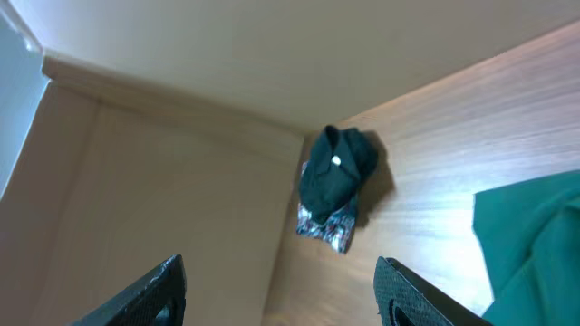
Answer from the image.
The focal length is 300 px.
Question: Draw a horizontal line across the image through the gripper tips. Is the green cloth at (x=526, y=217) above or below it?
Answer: above

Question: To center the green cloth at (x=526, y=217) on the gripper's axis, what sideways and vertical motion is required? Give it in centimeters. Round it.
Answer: right by 25 centimeters, then down by 11 centimeters

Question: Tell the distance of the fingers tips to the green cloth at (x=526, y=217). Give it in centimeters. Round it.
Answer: 34 centimeters

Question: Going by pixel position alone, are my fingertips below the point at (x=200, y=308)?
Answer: no

